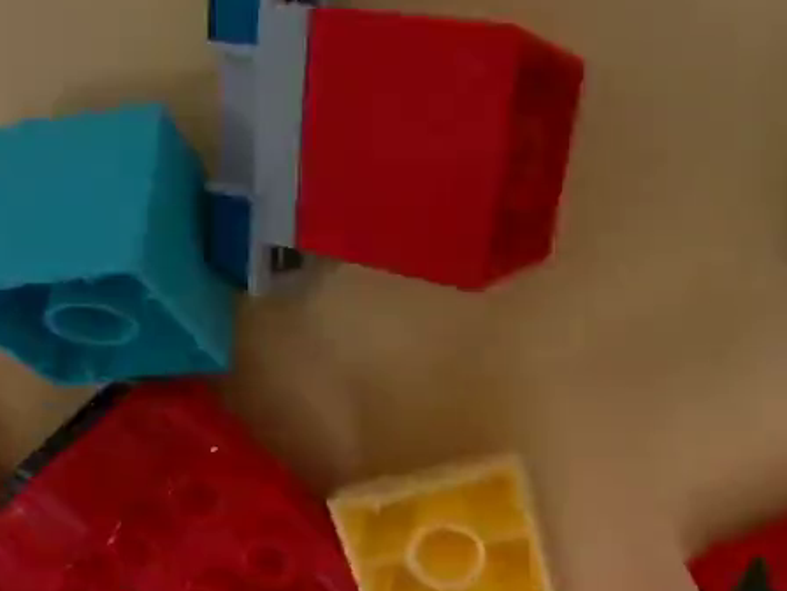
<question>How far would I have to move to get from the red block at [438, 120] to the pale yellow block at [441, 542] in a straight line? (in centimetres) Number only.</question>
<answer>6.7</answer>
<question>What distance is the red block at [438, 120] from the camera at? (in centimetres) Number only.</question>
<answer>8.7</answer>
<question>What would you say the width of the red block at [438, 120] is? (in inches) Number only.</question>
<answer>1.6</answer>
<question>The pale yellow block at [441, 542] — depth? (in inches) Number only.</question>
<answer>4.6</answer>
